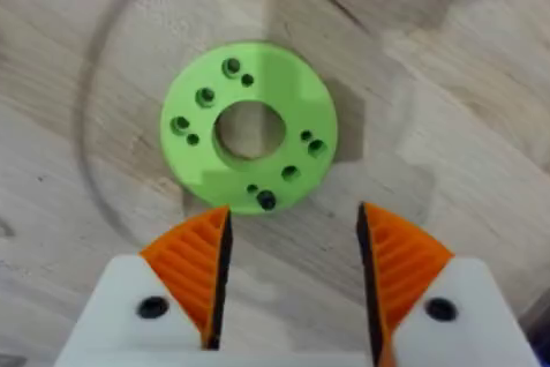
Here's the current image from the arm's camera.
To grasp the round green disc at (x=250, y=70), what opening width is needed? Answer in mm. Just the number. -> 87
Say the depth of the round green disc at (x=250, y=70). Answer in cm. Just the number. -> 19.7
